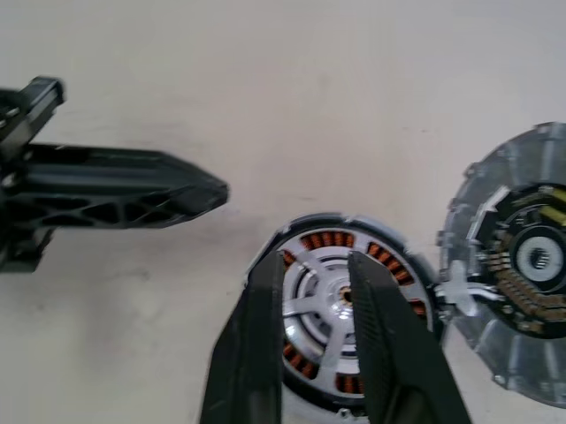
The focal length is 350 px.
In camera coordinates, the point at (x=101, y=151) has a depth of 13.4 cm.
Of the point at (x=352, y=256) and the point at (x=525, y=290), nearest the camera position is the point at (x=352, y=256).
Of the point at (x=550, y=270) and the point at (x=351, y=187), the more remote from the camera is the point at (x=351, y=187).
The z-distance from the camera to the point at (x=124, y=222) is 13.8 cm.
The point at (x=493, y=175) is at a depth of 13.9 cm.
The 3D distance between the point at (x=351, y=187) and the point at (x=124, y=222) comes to 13.7 cm.
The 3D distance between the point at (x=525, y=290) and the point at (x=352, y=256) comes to 8.1 cm.
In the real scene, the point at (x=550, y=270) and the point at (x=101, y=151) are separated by 17.2 cm, point to point.
